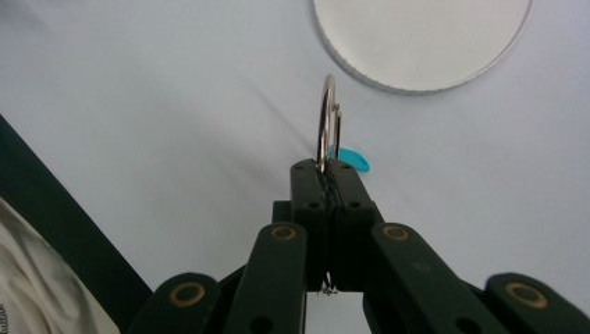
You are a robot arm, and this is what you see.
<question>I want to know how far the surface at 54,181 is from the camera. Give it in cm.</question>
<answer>About 27.7 centimeters.</answer>
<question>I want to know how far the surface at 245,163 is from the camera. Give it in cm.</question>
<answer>About 26.1 centimeters.</answer>
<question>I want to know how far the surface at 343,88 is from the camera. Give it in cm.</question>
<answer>About 25.3 centimeters.</answer>
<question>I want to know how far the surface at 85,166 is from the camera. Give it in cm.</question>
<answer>About 27.0 centimeters.</answer>
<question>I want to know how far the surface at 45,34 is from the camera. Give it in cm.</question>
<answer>About 26.7 centimeters.</answer>
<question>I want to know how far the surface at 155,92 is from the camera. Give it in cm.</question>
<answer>About 26.3 centimeters.</answer>
